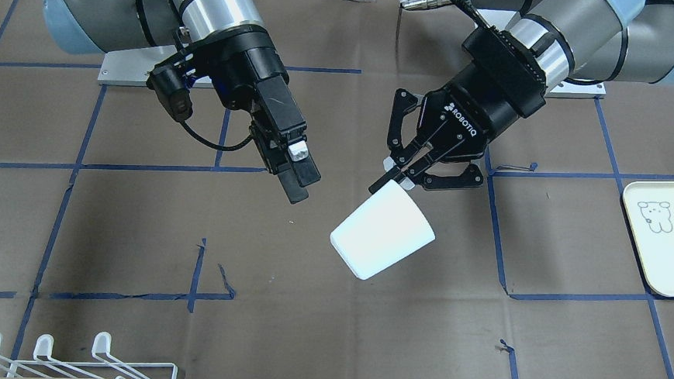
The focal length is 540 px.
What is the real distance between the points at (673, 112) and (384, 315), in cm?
72.1
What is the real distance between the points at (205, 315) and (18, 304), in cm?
28.3
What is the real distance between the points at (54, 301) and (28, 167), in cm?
27.0
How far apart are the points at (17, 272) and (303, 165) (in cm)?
62.4
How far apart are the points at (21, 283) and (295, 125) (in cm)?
62.4
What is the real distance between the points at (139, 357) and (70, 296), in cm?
15.5
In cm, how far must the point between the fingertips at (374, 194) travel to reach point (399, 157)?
4.5
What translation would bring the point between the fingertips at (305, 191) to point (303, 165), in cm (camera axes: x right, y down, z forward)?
0.8, -2.2, -5.4
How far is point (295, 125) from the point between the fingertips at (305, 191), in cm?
8.8
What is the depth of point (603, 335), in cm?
84.0
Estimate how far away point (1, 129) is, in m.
0.985
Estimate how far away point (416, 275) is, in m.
0.877
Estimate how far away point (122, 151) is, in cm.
96.7
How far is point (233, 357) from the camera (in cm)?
79.8
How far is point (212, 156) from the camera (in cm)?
97.4
